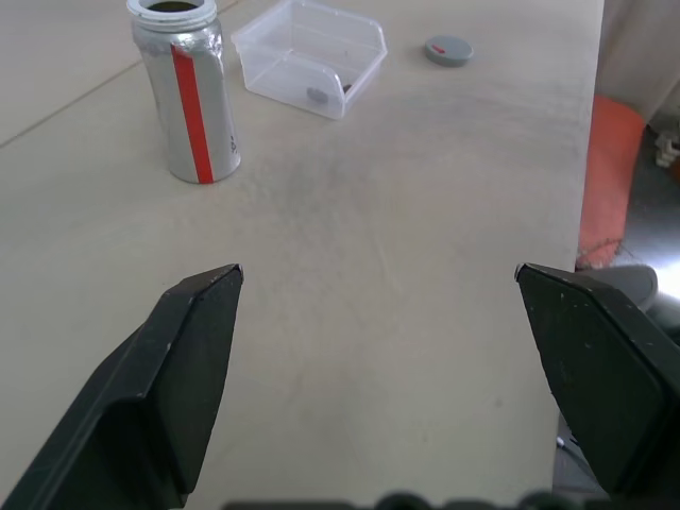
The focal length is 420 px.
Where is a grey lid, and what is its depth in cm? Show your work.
Position in the image: (449, 52)
Opposite edges: (425, 48), (472, 54)
Size in the image = √((472 - 425)² + (54 - 48)²) = 47 px
Real size ≈ 5.1 cm
Depth = focal length · real size / size in the image = 420 · 5.1 / 47 = 45.6 cm
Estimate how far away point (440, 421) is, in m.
0.193
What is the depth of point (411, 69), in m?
0.410
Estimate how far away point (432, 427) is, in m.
0.190
